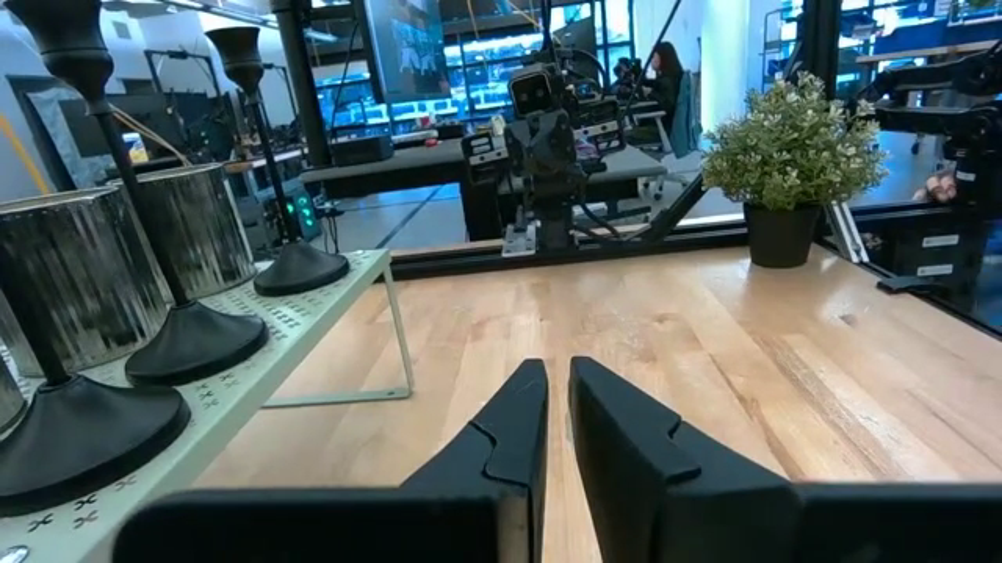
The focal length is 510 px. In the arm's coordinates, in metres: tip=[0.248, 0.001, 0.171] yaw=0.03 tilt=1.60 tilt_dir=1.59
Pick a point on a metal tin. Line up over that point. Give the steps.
Metal tin: pixel (71, 233)
Where the gripper would land: below the picture
Error right in the picture ~ -0.234 m
Error up in the picture ~ 0.158 m
Picture right, in the arm's axes = (cos(yaw), sin(yaw)) = (cos(0.03), sin(0.03)) = (1.000, 0.030)
Picture up, in the arm's axes = (-sin(yaw), cos(yaw)) = (-0.030, 1.000)
Move = error right * picture right + error up * picture up = -0.234 * (1.000, 0.030) + 0.158 * (-0.030, 1.000) = (-0.239, 0.151) m
Target = tip + move = (0.248, 0.001) + (-0.239, 0.151) = (0.009, 0.152) m
Length of the move = sqrt((-0.239)**2 + 0.151**2) = 0.283 m
Already lined up (within 0.02 m)? 0.283 >= 0.02, so no
